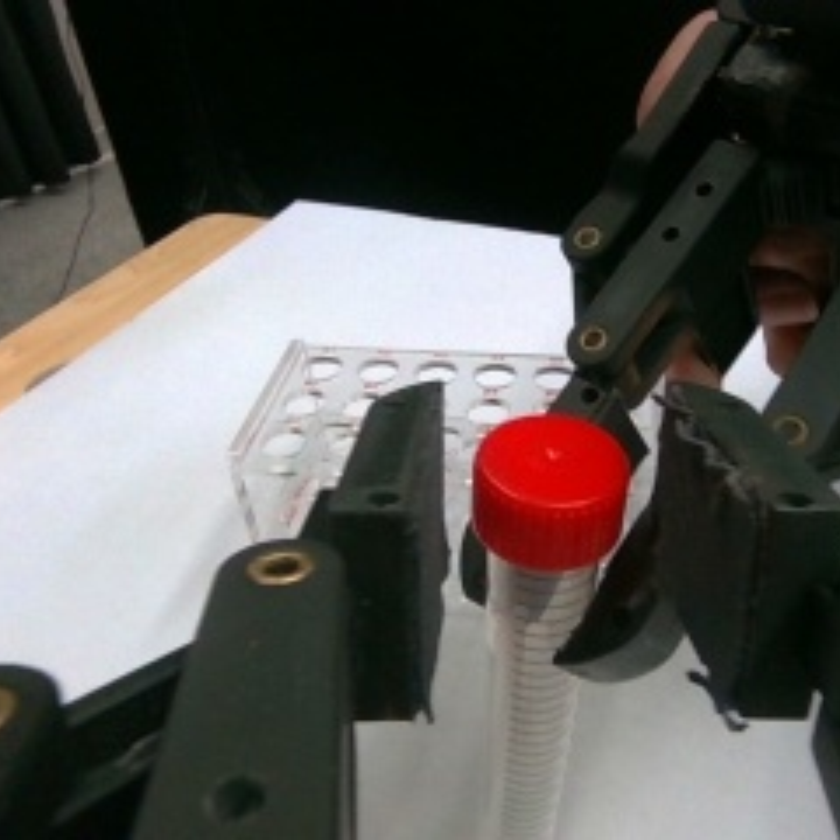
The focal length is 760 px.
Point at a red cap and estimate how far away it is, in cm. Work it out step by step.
Location: (551, 470)
Edge pixels: (474, 491), (624, 491)
Span in pixels = 624 - 474 = 150 px
Real span ≈ 2.0 cm
Distance = focal length · real span / span in pixels = 760 · 2.0 / 150 = 10.1 cm
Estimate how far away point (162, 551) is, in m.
0.331
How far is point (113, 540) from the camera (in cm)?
33.7
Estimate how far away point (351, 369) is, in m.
0.313
